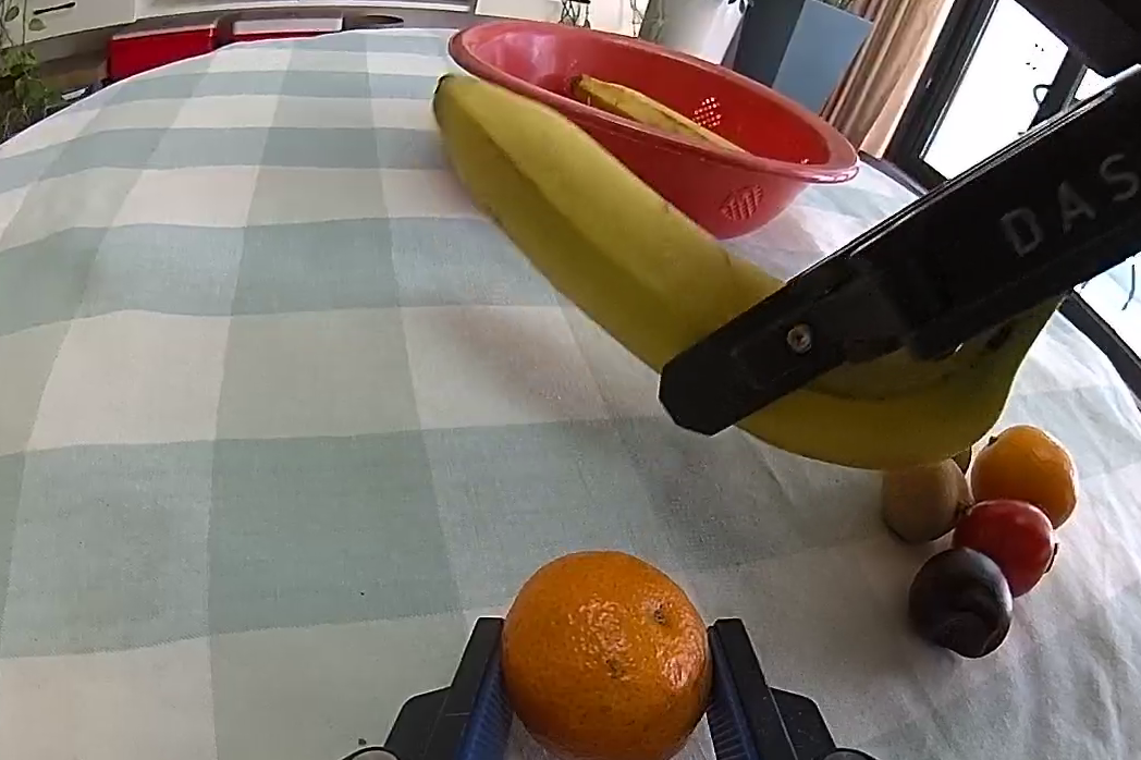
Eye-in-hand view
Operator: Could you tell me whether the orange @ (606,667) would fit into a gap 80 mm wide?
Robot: Yes.
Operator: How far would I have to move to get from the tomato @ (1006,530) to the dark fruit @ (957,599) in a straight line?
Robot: 35 mm.
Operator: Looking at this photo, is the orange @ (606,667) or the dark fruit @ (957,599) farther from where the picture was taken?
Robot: The dark fruit.
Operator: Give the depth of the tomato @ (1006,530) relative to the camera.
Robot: 176 mm.
